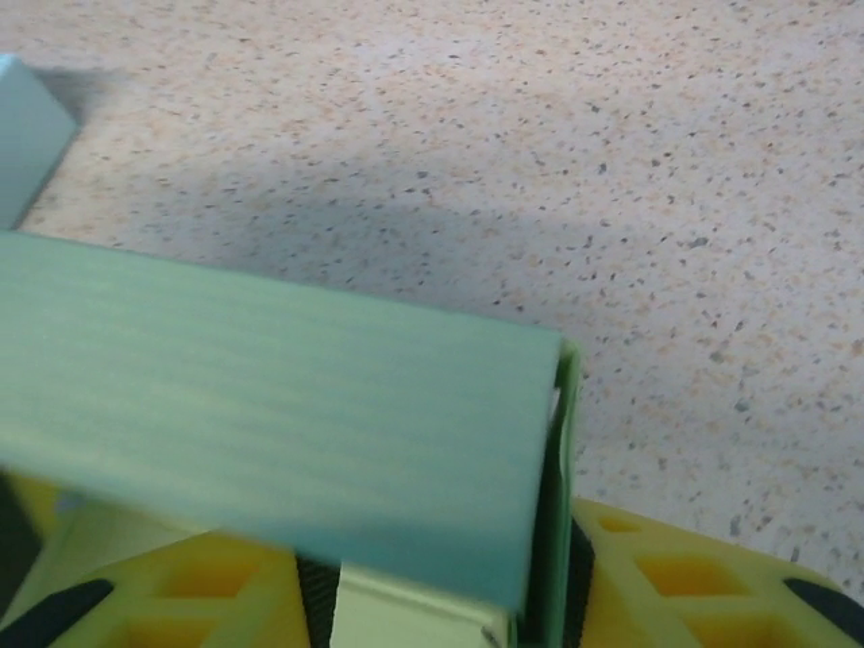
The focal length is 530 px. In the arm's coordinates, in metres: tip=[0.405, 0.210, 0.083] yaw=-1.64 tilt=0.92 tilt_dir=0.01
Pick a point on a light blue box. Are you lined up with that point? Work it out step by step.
Light blue box: pixel (37, 128)
Going straight down, the gripper lands at: (441, 525)
Offset right in the picture: about -0.182 m
Offset up in the picture: about 0.174 m
Picture right, in the arm's axes = (cos(yaw), sin(yaw)) = (cos(-1.64), sin(-1.64)) = (-0.069, -0.998)
Picture up, in the arm's axes = (-sin(yaw), cos(yaw)) = (0.998, -0.069)
Move = offset right * picture right + offset up * picture up = -0.182 * (-0.069, -0.998) + 0.174 * (0.998, -0.069) = (0.186, 0.170) m
Target = tip + move = (0.405, 0.210) + (0.186, 0.170) = (0.591, 0.380) m
Length of the move = sqrt(0.186^2 + 0.170^2) = 0.252 m
Lined up (within 0.02 m)? 0.252 >= 0.02, so no
